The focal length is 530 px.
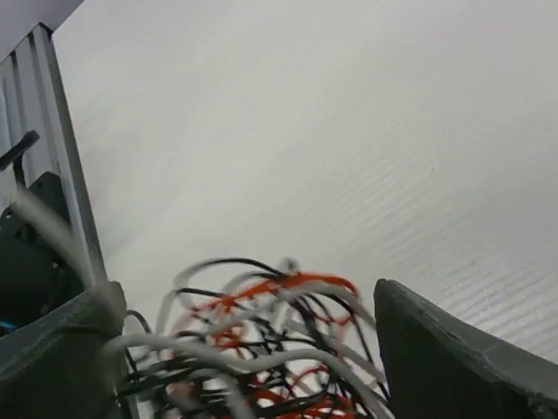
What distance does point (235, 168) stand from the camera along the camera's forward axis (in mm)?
329

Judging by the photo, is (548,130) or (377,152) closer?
(548,130)

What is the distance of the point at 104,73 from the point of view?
0.446m

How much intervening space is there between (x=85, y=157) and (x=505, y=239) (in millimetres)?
322

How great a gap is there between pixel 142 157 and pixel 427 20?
211 mm

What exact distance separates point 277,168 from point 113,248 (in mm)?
137

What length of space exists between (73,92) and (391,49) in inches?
11.64

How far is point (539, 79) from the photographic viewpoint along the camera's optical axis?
25.0 cm

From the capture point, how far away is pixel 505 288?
8.88 inches

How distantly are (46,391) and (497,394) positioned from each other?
0.075 metres

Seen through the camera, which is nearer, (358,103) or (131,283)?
(358,103)

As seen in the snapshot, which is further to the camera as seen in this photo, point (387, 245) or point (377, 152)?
point (377, 152)

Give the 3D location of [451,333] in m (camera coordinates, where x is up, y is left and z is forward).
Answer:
(-0.024, -0.033, 0.101)

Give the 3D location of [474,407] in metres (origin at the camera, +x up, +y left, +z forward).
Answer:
(-0.031, -0.031, 0.083)

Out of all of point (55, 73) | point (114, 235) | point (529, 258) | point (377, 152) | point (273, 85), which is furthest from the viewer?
point (55, 73)

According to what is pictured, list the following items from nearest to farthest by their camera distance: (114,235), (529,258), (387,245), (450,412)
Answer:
(450,412), (529,258), (387,245), (114,235)

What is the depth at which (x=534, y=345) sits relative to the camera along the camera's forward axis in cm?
21.2

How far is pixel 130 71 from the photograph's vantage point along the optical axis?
0.426 metres

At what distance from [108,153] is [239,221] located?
15.1 centimetres

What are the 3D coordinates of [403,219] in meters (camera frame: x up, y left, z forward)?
(-0.005, -0.060, 0.260)

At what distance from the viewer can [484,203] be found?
0.243 meters

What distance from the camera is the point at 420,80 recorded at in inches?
11.13

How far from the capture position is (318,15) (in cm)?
33.8
